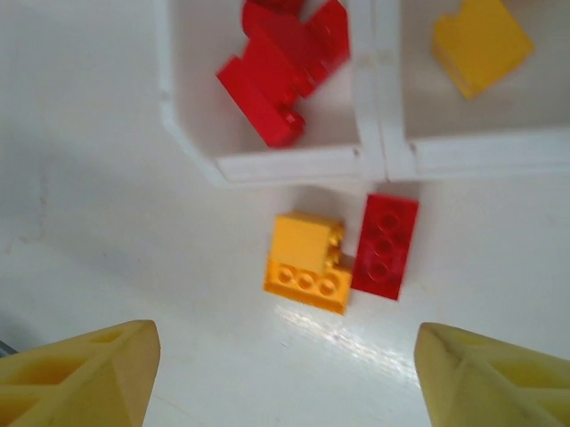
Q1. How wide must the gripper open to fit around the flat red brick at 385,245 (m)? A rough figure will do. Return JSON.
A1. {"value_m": 0.03}

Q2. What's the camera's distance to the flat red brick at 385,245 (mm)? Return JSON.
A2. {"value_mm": 220}

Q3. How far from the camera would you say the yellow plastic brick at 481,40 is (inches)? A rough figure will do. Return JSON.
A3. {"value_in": 7}

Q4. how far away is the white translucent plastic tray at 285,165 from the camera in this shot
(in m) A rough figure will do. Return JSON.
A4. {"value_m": 0.22}

